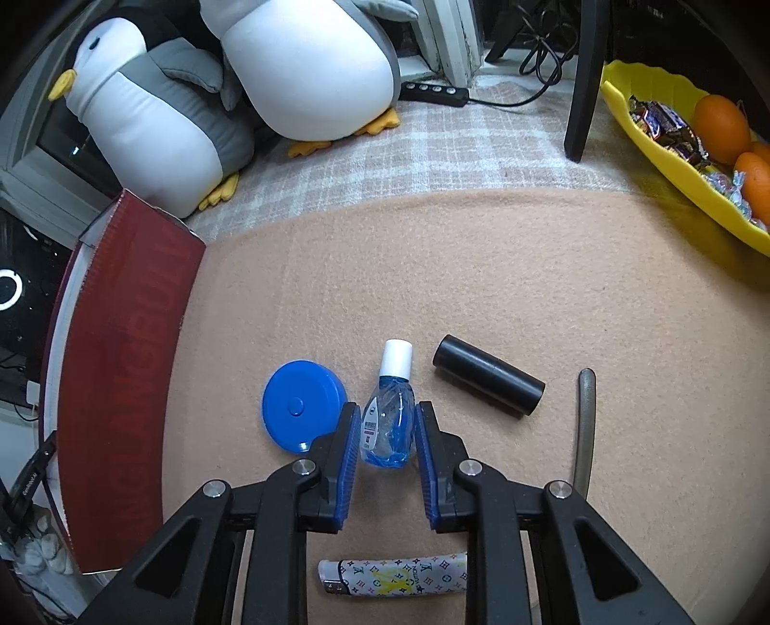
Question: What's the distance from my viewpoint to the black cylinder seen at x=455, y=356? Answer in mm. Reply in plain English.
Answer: Relative to the camera, the black cylinder seen at x=455, y=356 sits at a depth of 129 mm.

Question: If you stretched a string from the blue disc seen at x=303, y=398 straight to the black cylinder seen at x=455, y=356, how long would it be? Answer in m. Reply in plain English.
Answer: The straight-line distance between the blue disc seen at x=303, y=398 and the black cylinder seen at x=455, y=356 is 0.08 m.

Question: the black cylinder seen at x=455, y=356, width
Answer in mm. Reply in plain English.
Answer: The width of the black cylinder seen at x=455, y=356 is 16 mm.

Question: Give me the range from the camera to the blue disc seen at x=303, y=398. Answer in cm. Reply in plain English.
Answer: The distance from the camera to the blue disc seen at x=303, y=398 is 15 cm.

